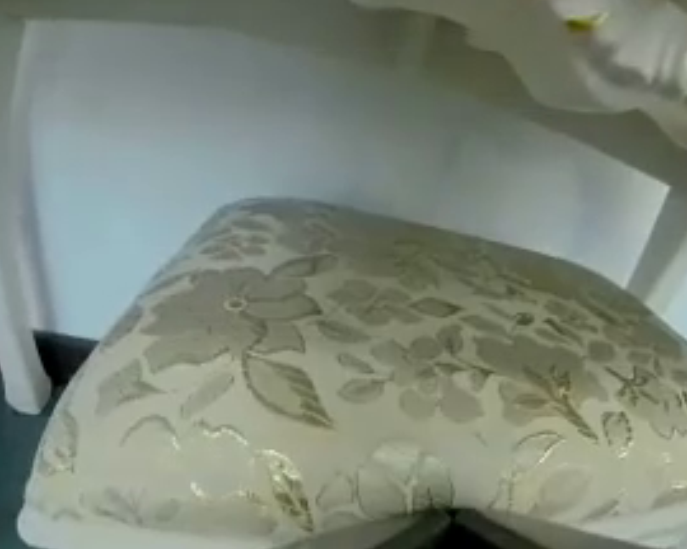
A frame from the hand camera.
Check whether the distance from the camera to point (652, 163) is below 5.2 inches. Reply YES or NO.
NO
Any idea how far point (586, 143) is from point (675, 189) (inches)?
about 4.0 inches
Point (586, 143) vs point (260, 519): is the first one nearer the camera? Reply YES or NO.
NO
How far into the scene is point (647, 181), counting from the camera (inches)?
about 9.8 inches
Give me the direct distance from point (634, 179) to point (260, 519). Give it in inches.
about 13.0 inches
